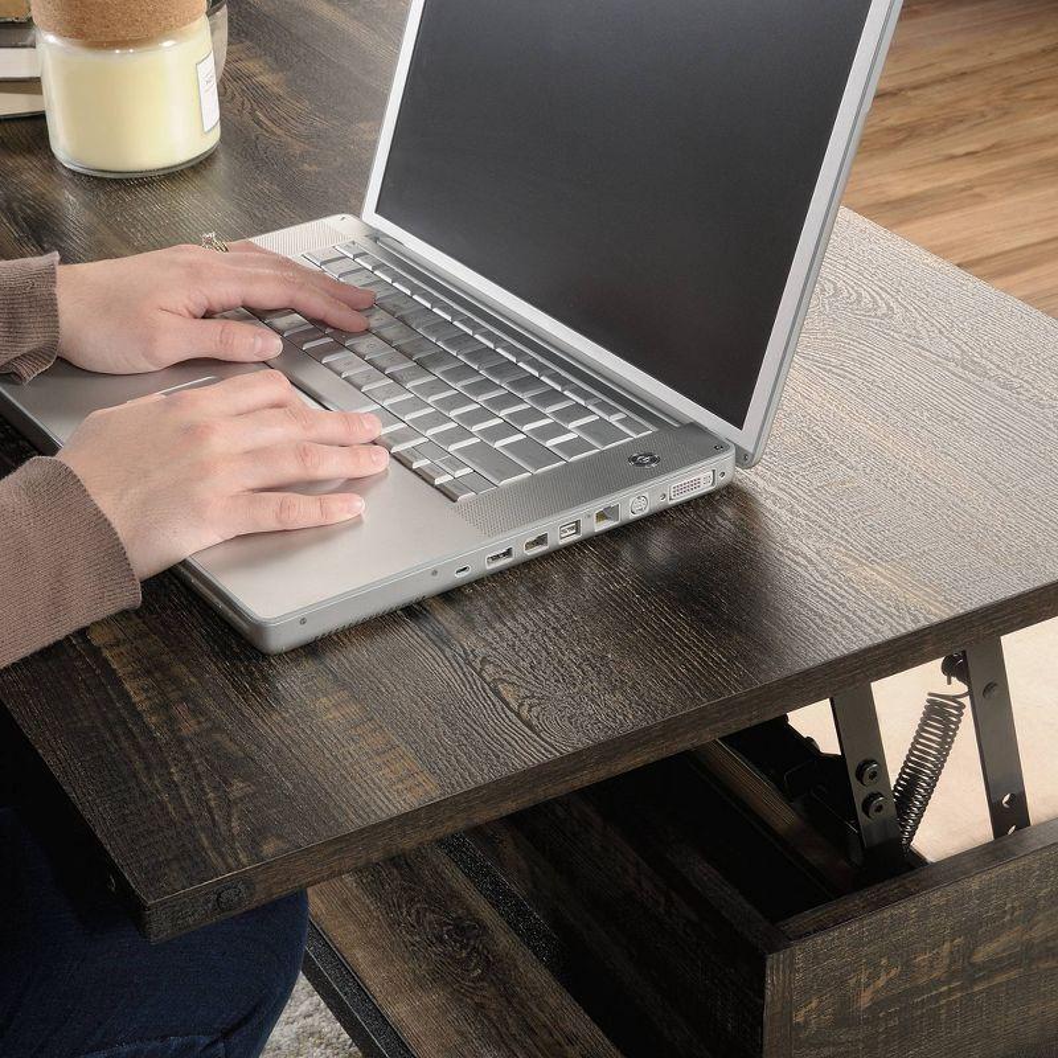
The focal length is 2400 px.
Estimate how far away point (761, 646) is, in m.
1.093
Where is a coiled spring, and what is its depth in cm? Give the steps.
Pixel: (926, 759)
Opposite edges: (903, 843), (950, 694)
Size in the image = sqrt((950 - 903)^2 + (843 - 694)^2) = 156 px
Physical size ≈ 8.7 cm
Distance = focal length * physical size / size in the image = 2400 * 8.7 / 156 = 133.8 cm
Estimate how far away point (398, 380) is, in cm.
123.8
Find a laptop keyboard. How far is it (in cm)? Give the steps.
Pixel: (455, 386)
Opposite edges: (257, 315), (594, 454)
Size in the image = sqrt((594 - 257)^2 + (454 - 315)^2) = 365 px
Physical size ≈ 18.6 cm
Distance = focal length * physical size / size in the image = 2400 * 18.6 / 365 = 122.3 cm
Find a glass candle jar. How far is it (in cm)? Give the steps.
Pixel: (131, 101)
Opposite edges: (45, 103), (216, 98)
Size in the image = sqrt((216 - 45)^2 + (103 - 98)^2) = 171 px
Physical size ≈ 10.8 cm
Distance = focal length * physical size / size in the image = 2400 * 10.8 / 171 = 151.6 cm
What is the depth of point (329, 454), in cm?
114.8
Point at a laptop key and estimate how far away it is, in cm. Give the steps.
Pixel: (492, 463)
Opposite edges: (460, 448), (527, 476)
Size in the image = sqrt((527 - 460)^2 + (476 - 448)^2) = 73 px
Physical size ≈ 3.5 cm
Distance = focal length * physical size / size in the image = 2400 * 3.5 / 73 = 115.1 cm
